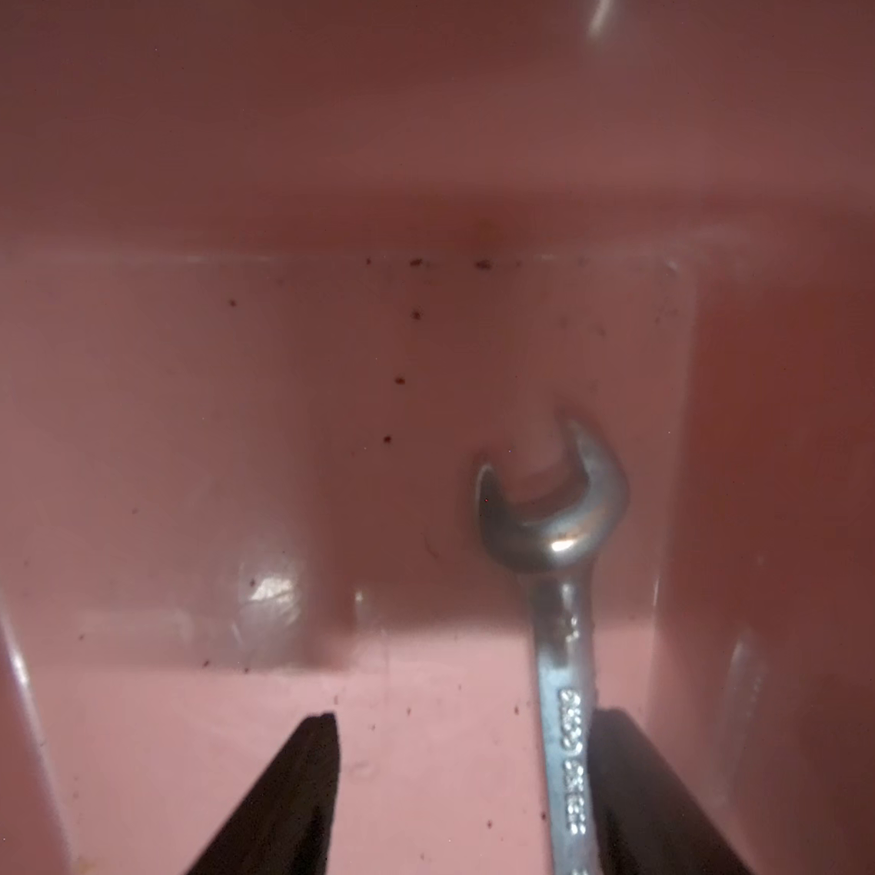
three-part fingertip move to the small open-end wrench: right: 0.015 m, up: 0.020 m and forward: 0.023 m
